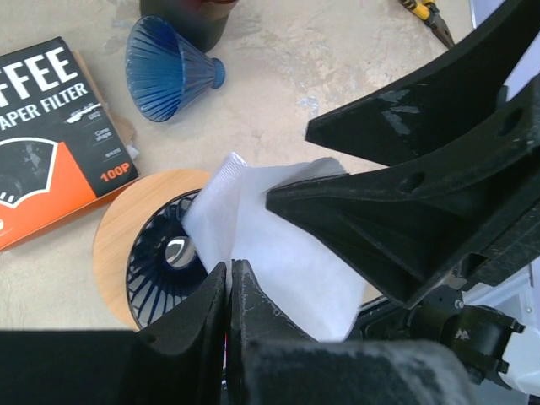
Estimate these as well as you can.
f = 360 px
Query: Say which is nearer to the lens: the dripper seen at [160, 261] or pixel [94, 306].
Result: The dripper seen at [160, 261].
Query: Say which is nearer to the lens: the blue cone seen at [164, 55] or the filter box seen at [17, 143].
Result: The filter box.
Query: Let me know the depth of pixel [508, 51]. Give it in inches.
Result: 5.4 inches.
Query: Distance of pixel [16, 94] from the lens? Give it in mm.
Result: 279 millimetres.
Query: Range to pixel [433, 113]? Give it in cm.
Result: 17.3 centimetres.
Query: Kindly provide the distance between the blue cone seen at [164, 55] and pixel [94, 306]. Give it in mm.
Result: 265 millimetres.
